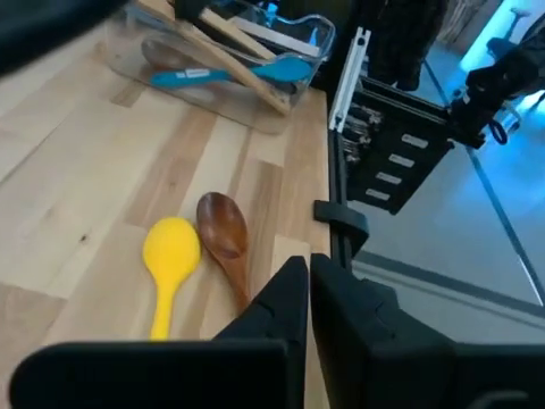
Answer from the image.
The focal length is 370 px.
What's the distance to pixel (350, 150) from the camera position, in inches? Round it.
Close to 25in.
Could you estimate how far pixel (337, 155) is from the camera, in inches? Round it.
18in, roughly.
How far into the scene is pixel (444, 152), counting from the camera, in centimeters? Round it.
63cm from the camera.
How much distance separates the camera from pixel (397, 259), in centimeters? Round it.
About 173cm.
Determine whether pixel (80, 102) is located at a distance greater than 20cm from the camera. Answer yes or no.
Yes.
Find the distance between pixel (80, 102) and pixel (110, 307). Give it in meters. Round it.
About 0.24m, straight-line.
